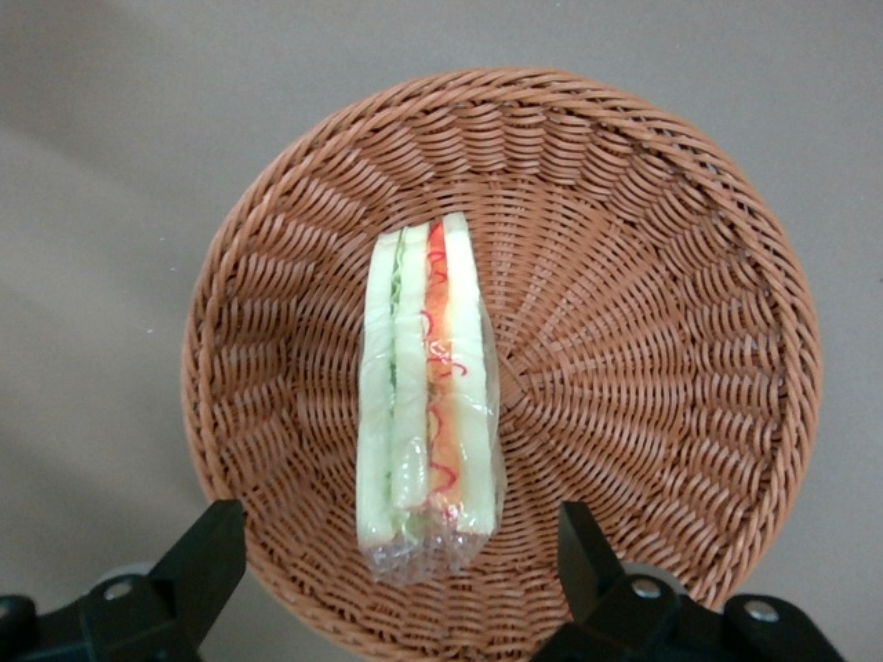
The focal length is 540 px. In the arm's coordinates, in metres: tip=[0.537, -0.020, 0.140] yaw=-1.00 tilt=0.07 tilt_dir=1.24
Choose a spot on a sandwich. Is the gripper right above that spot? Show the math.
Sandwich: pixel (425, 400)
Where the gripper would land: (409, 495)
Offset right in the image ≈ 0.005 m
Offset up in the image ≈ 0.028 m
Image right, in the arm's axes = (cos(yaw), sin(yaw)) = (cos(-1.00), sin(-1.00)) = (0.540, -0.841)
Image up, in the arm's axes = (-sin(yaw), cos(yaw)) = (0.841, 0.540)
Move = offset right * image right + offset up * image up = 0.005 * (0.540, -0.841) + 0.028 * (0.841, 0.540) = (0.026, 0.011) m
Target = tip + move = (0.537, -0.020) + (0.026, 0.011) = (0.563, -0.009) m
Length of the move = sqrt(0.026^2 + 0.011^2) = 0.028 m
Lined up (within 0.02 m)? 0.028 >= 0.02, so no
